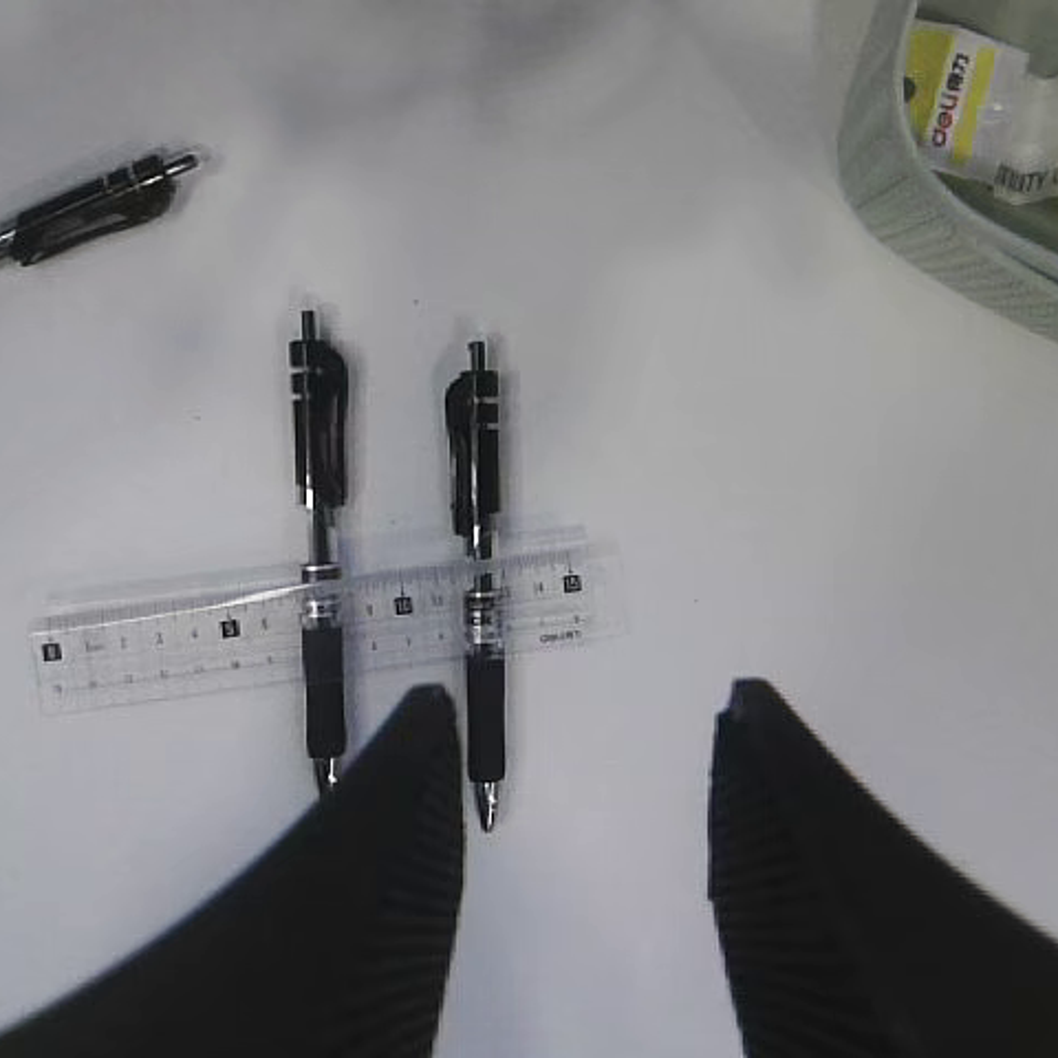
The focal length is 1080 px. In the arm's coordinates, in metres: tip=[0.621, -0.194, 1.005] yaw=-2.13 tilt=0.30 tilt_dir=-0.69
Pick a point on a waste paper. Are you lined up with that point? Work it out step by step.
Waste paper: at (1052, 137)
Going straight down, the gripper lands at: (541, 479)
Gap right in the image ≈ 0.151 m
Gap up in the image ≈ 0.102 m
Image right, in the arm's axes = (cos(yaw), sin(yaw)) = (cos(-2.13), sin(-2.13)) = (-0.531, -0.848)
Image up, in the arm's axes = (-sin(yaw), cos(yaw)) = (0.848, -0.531)
Move = gap right × image right + gap up × image up = 0.151 × (-0.531, -0.848) + 0.102 × (0.848, -0.531) = (0.006, -0.182) m
Goal = tip + move = (0.621, -0.194) + (0.006, -0.182) = (0.627, -0.376) m
Length of the move = √(0.006² + (-0.182)²) = 0.182 m
Lined up (within 0.02 m)? 0.182 ≥ 0.02, so no
